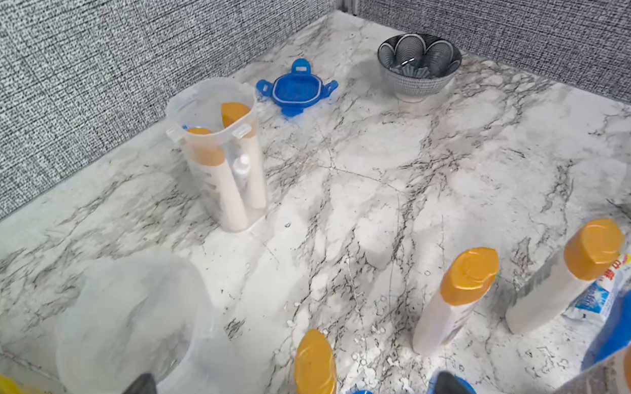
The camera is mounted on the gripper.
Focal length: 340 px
Query: Camera-to-surface at [243, 120] range?
Result: 11.0 in
Query: How far away does the surface at [533, 249] sit from the point where this was shot?
Result: 14.4 in
Query: I'd like the distance from the camera to the surface at [81, 280].
Result: 12.9 in
Query: In three-dimensional space, how far apart are the surface at [35, 221] and the surface at [431, 364]?
Result: 17.4 in
Query: How much distance lies between the surface at [81, 280] and the surface at [235, 37], point to point?
Result: 16.9 in
Query: how far past the surface at [35, 221] is the surface at [526, 67], depth-wise
Result: 10.3 in
